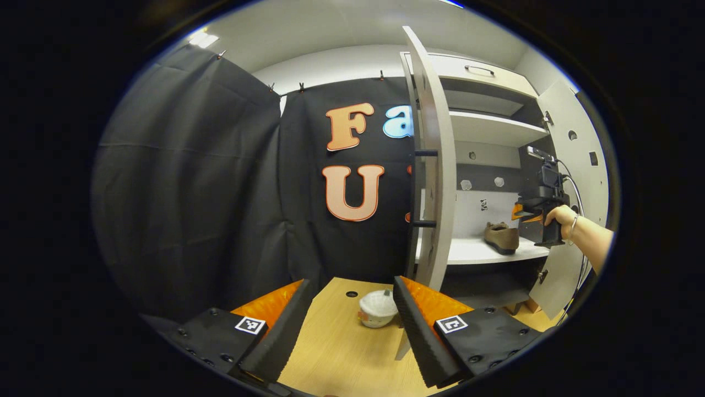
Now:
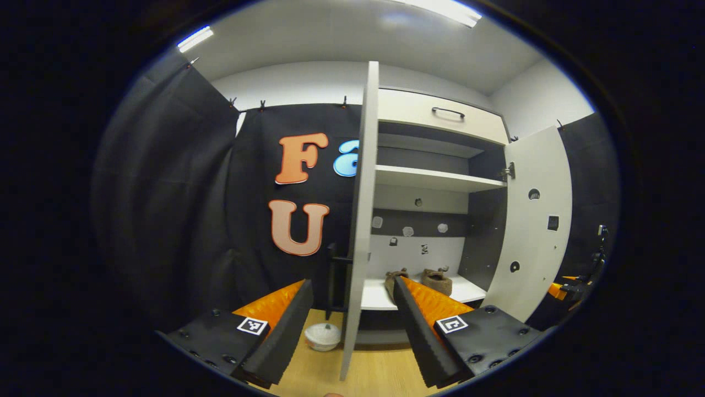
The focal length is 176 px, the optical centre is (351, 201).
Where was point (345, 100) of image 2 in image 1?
[381, 74]
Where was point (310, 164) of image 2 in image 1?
[360, 130]
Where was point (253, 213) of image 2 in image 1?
[306, 182]
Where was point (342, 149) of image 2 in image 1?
[389, 114]
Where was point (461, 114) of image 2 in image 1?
[491, 71]
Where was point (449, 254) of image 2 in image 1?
[508, 210]
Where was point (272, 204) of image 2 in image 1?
[325, 171]
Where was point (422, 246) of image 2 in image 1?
[481, 202]
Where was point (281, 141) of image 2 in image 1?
[327, 113]
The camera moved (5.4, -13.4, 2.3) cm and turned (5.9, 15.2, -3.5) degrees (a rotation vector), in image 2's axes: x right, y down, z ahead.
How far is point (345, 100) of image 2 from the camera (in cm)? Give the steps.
Match in image 1: (381, 74)
Lens distortion: too large to triangulate
Depth by eye ~ 110.1 cm
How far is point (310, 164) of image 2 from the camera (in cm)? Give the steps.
Match in image 1: (360, 130)
Lens distortion: too large to triangulate
Depth by eye ~ 98.1 cm
